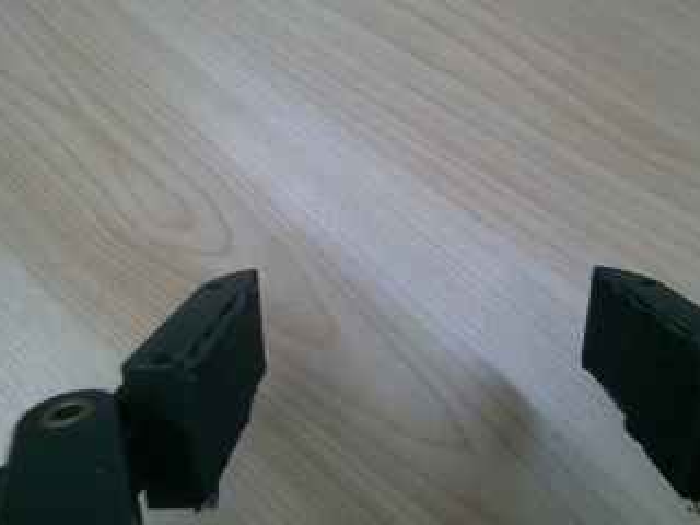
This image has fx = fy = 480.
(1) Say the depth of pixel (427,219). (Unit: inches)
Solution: about 5.4 inches
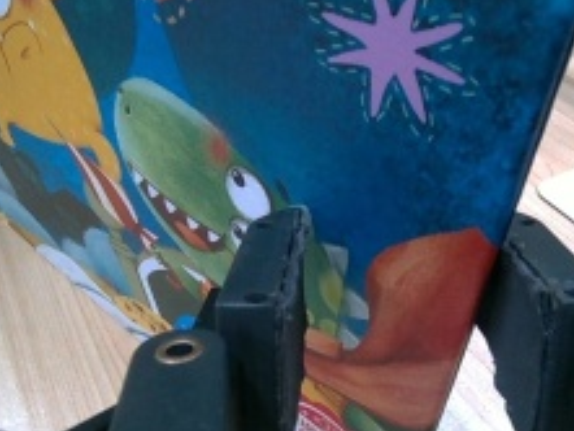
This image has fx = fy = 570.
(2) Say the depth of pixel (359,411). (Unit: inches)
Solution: about 4.8 inches
